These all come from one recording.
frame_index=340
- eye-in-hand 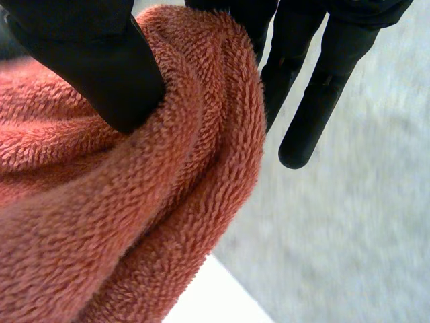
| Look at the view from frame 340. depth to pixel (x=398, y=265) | 57.9 cm |
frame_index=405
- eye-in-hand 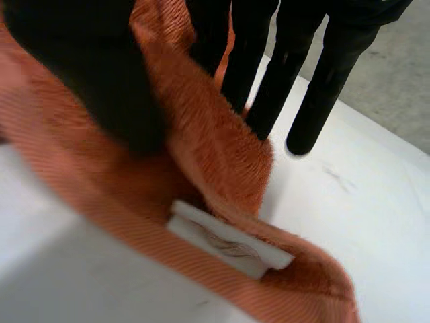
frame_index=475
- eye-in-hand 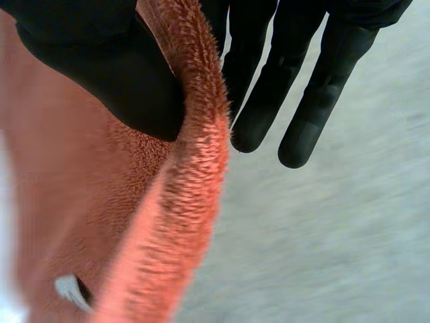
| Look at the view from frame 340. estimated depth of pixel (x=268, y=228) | 68.9 cm |
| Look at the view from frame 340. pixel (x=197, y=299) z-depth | 54.2 cm |
